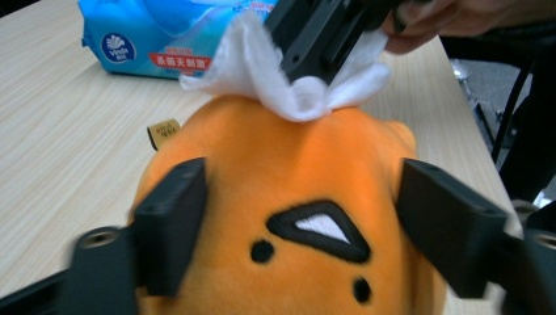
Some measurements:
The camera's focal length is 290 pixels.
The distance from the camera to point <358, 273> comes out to 2.8 inches.
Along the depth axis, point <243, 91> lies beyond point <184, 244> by 1.5 inches.
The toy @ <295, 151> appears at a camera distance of 4.0 inches.
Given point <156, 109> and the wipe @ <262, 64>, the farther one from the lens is point <156, 109>.
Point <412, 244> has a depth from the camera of 3.2 inches.
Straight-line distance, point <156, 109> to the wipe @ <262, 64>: 7.5 inches.
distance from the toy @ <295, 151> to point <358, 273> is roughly 1.8 inches
